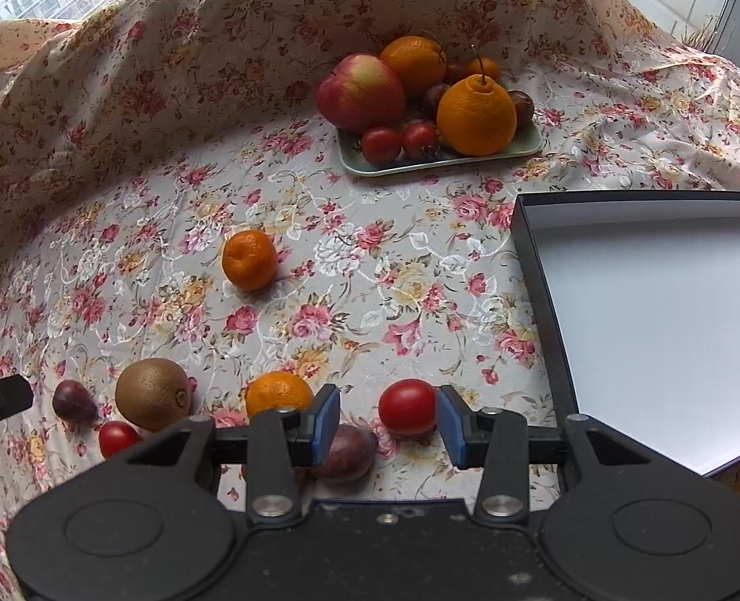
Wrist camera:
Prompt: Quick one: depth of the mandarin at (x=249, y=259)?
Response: The depth is 25.9 centimetres.

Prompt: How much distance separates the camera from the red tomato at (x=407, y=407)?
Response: I'd estimate 21.1 centimetres.

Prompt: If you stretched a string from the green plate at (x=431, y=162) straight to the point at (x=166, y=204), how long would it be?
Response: My estimate is 25.3 centimetres.

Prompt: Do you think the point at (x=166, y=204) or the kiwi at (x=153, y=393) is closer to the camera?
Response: The closer one is the kiwi at (x=153, y=393).

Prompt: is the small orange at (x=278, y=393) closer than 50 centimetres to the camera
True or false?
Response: true

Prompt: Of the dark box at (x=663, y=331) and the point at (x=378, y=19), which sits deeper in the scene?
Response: The point at (x=378, y=19).

